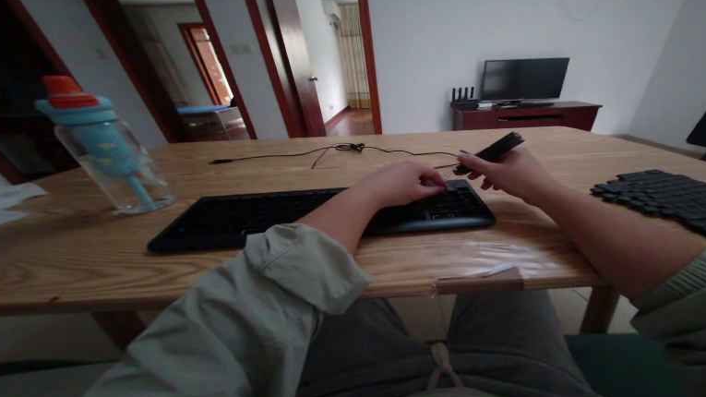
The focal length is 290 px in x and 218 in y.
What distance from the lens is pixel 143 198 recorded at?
525mm

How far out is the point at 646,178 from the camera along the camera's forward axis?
0.39 m

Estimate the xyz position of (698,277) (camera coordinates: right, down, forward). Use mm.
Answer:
(257, 79, 174)

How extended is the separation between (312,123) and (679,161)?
2.97m

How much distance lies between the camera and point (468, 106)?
228.4 centimetres

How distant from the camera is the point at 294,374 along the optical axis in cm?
21.3

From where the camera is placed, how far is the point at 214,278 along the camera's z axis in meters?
0.25

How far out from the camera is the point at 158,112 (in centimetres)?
295.4

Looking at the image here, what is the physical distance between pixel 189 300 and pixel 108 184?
1.184 ft

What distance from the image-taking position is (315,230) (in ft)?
0.85

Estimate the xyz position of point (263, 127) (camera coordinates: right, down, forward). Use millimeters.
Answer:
(-816, -891, 2856)

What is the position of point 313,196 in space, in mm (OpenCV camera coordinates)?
(-56, -4, 451)

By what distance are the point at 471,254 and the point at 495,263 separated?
2.8 cm

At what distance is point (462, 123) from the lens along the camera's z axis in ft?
7.66

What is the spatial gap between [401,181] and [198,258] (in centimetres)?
26.3

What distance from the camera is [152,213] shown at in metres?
0.51
